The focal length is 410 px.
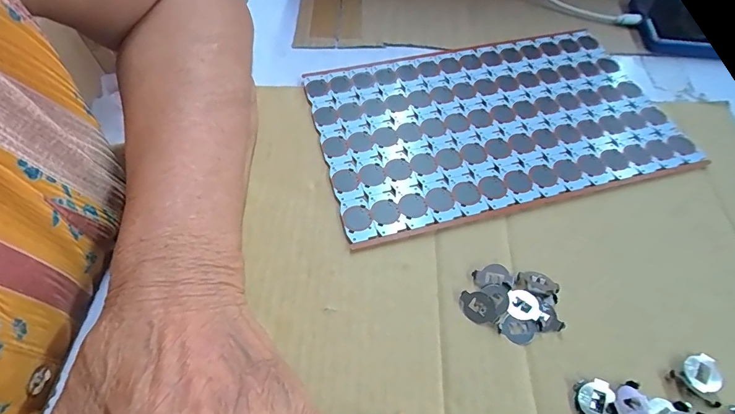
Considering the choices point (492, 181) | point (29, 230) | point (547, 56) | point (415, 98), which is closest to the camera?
point (29, 230)

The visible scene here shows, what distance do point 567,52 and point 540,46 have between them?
0.022 meters

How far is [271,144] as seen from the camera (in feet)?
0.931

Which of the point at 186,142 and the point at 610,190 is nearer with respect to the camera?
the point at 186,142

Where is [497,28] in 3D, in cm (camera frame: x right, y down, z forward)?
(11.3, -15.4, 35.2)

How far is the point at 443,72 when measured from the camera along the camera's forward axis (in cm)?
31.7

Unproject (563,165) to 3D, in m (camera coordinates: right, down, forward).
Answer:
(0.133, -0.028, 0.275)

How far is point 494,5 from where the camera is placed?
37.2 centimetres

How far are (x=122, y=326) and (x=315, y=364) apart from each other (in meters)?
0.089

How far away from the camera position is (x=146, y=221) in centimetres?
18.8

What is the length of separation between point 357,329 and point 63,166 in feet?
0.550

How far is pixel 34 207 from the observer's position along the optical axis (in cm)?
17.7

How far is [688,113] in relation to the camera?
330mm

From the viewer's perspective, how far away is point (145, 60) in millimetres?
239

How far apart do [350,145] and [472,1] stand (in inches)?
8.10

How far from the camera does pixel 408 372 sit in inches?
8.08

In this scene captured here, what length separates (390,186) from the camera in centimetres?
26.2

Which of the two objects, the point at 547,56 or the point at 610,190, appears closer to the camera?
the point at 610,190

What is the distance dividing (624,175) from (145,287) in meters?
0.289

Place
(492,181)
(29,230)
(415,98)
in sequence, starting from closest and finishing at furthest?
1. (29,230)
2. (492,181)
3. (415,98)

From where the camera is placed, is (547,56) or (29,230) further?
(547,56)

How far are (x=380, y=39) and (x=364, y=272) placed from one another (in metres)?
0.210

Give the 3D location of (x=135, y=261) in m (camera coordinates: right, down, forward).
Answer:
(-0.103, 0.024, 0.181)
